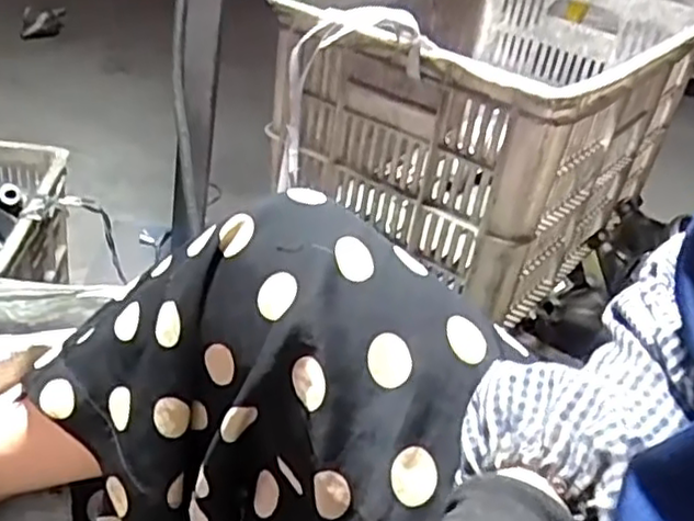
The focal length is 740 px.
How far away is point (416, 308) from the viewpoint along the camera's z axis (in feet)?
1.321

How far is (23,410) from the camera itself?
49.7 centimetres

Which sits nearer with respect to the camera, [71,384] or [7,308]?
[71,384]

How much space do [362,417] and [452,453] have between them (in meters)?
0.048

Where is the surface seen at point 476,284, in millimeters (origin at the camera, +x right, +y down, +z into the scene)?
(119, 22, 684)

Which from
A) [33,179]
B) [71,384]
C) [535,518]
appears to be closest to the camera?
[535,518]

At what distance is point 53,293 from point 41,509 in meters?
0.192

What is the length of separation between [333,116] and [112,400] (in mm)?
370

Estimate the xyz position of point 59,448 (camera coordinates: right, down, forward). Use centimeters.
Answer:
(-19.7, 12.8, 50.1)

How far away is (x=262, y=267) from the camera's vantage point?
1.320 feet

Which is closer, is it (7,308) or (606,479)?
(606,479)

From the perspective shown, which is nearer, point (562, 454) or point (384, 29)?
point (562, 454)

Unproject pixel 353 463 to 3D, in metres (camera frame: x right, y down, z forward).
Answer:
(0.003, 0.105, 0.387)

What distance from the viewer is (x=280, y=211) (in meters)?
0.420

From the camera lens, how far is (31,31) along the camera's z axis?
2222 millimetres

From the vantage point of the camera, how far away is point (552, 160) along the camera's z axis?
617mm

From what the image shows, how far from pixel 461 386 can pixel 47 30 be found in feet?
7.590

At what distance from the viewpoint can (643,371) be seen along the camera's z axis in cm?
34.3

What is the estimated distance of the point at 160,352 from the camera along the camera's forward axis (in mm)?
431

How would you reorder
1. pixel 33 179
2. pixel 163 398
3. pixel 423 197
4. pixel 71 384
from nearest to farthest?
pixel 163 398, pixel 71 384, pixel 423 197, pixel 33 179

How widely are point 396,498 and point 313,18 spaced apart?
463 millimetres

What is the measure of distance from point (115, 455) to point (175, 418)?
6.0cm

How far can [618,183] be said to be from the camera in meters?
0.862
